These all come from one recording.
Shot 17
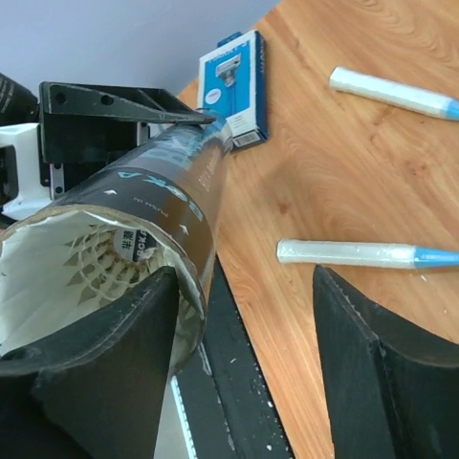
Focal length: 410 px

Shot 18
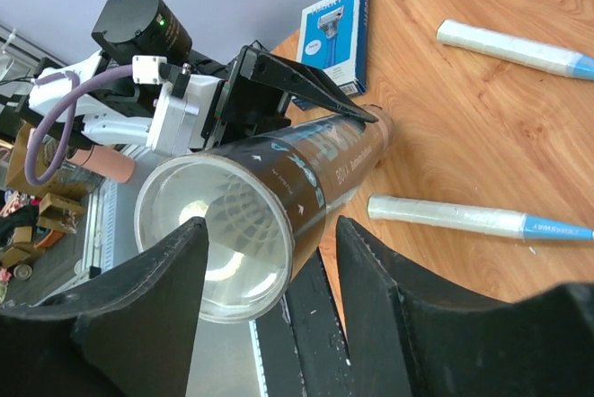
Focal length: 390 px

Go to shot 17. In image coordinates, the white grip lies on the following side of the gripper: right.
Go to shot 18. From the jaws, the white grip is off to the right as seen in the photo.
